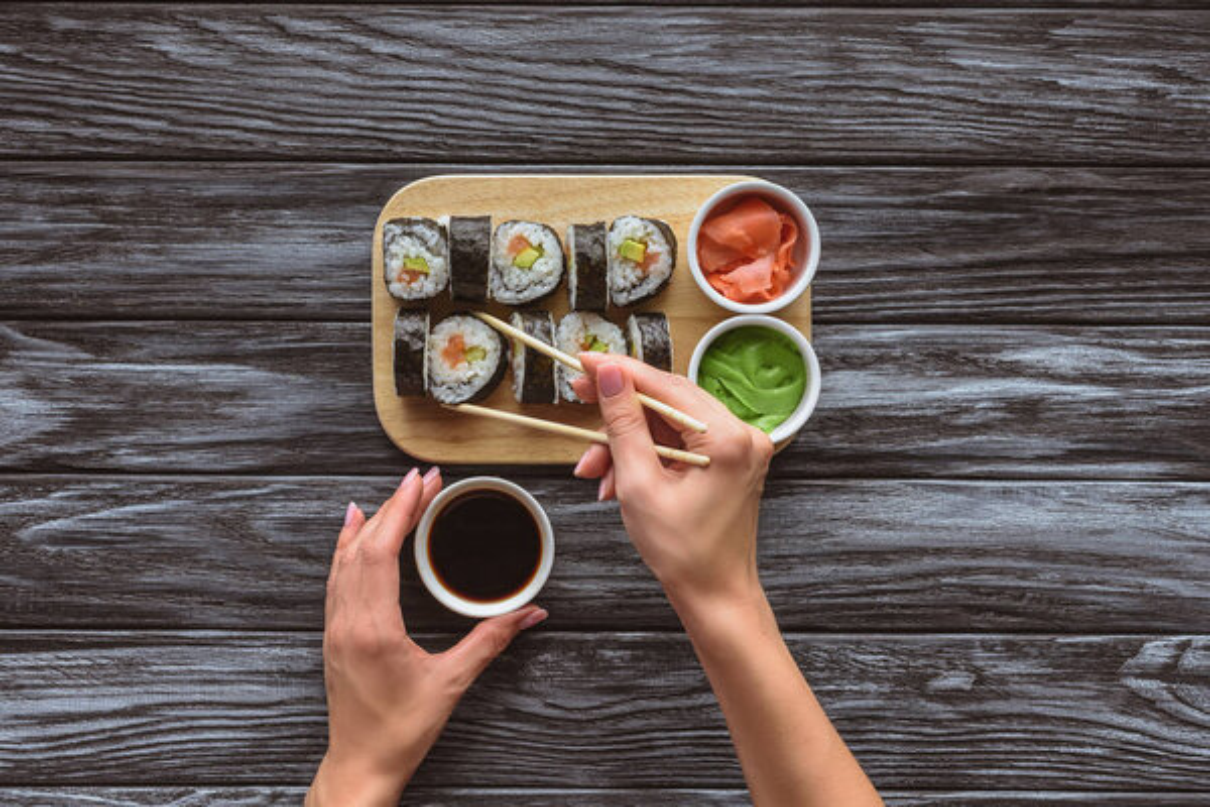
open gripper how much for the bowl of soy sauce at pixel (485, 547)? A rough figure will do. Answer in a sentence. For the bowl of soy sauce at pixel (485, 547), the width is 0.08 m.
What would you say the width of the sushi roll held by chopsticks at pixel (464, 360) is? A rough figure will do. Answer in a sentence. Side to side, the width of the sushi roll held by chopsticks at pixel (464, 360) is about 0.05 m.
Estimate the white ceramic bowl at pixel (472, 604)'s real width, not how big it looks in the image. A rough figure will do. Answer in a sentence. The true width of the white ceramic bowl at pixel (472, 604) is 0.08 m.
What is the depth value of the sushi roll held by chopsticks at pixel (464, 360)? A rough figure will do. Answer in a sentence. The camera sees the sushi roll held by chopsticks at pixel (464, 360) at a depth of 0.70 m.
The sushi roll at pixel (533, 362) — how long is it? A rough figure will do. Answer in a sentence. Based on the photo, the length of the sushi roll at pixel (533, 362) is estimated at 0.05 m.
